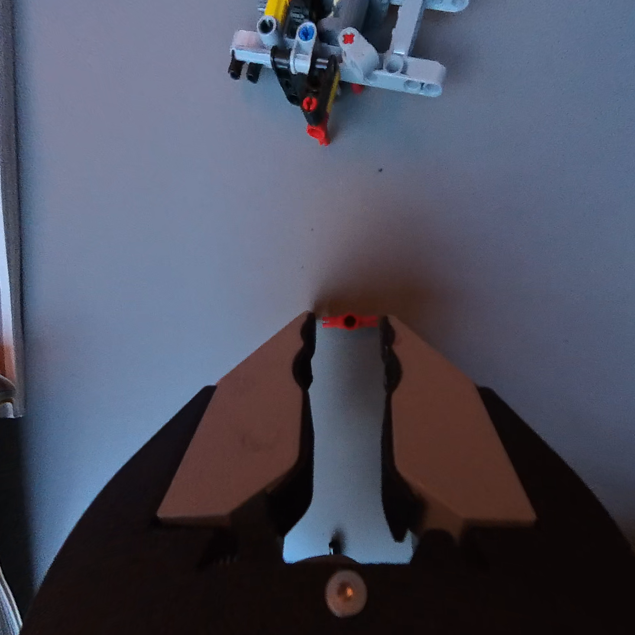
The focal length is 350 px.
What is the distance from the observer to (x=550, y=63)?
0.503 ft

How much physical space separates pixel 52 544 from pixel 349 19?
0.833 ft

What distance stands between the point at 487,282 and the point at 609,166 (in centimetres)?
7.3

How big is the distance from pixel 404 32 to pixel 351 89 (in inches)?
1.16

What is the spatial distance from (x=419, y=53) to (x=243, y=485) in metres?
0.182

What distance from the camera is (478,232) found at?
15.3 centimetres

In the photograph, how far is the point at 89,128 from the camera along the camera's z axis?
0.171 meters

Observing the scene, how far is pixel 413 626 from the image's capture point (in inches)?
1.64

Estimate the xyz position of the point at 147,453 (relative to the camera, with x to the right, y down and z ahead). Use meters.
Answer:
(-0.036, 0.030, 0.077)

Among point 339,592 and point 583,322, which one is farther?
point 583,322

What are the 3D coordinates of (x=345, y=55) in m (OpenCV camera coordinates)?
(0.011, -0.095, 0.138)

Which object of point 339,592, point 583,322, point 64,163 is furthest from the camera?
point 64,163

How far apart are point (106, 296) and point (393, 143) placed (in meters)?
0.144

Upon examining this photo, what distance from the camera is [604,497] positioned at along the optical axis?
0.462 feet

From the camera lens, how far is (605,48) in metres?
0.151

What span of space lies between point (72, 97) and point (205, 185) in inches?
2.66

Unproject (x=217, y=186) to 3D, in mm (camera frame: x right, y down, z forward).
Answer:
(-42, -56, 165)

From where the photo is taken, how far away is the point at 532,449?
69mm

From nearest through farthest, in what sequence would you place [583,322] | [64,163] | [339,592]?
[339,592]
[583,322]
[64,163]

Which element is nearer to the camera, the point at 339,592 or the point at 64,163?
the point at 339,592

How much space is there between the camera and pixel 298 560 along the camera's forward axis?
0.153 meters

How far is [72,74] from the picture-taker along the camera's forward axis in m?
0.172
